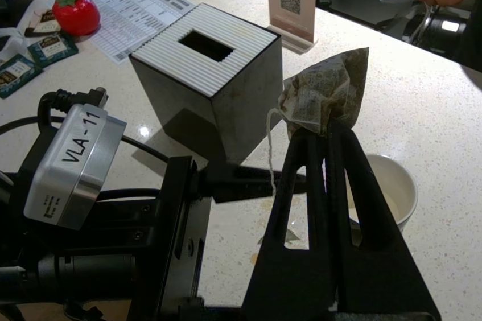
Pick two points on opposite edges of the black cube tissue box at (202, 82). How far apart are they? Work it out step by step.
True size ≈ 19.2 cm
Opposite edges: (178, 141), (231, 14)
Size in pixels = √((231 − 178)² + (141 − 14)²) = 138 px
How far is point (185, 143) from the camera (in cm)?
53.7
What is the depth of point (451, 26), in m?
1.20
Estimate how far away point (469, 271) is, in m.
0.42
